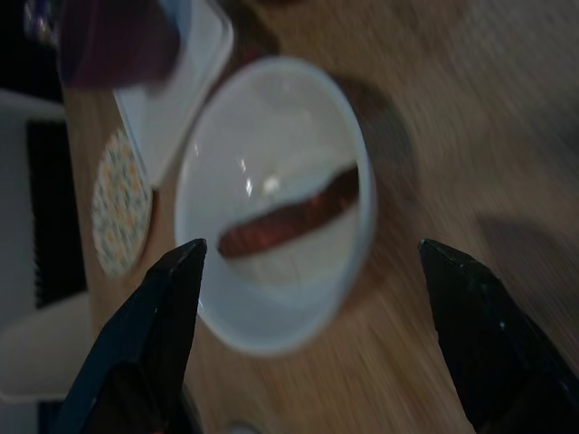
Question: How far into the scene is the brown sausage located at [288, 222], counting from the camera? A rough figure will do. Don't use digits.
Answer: one hundred ninety-seven millimetres

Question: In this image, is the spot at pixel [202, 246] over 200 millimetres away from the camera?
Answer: no

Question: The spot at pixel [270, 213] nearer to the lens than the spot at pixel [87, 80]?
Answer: yes

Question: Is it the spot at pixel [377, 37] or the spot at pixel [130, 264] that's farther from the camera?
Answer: the spot at pixel [130, 264]

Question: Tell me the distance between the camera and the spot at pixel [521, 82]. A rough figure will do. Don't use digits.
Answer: one hundred forty-six millimetres

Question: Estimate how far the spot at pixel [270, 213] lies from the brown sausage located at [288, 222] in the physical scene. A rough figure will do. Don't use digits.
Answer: fourteen millimetres

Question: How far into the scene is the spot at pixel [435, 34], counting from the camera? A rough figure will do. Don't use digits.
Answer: one hundred seventy-three millimetres

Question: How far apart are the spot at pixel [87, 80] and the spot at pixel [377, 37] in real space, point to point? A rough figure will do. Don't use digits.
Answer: one hundred ninety millimetres

